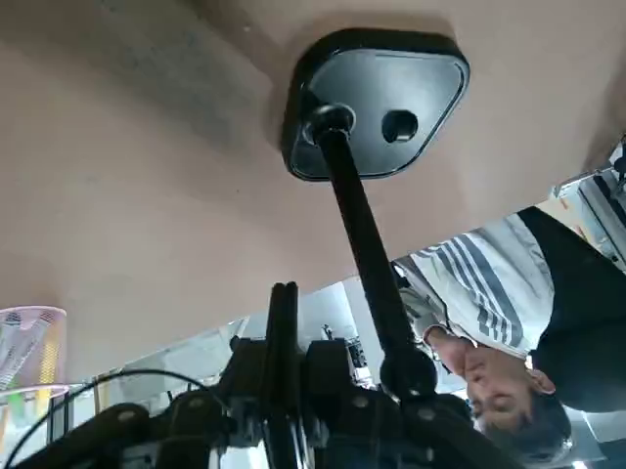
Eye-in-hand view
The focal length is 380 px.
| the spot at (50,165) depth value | 0.25 m. |
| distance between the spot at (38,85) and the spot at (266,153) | 0.15 m. |
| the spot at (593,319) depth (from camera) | 0.78 m. |
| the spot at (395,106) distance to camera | 0.26 m. |
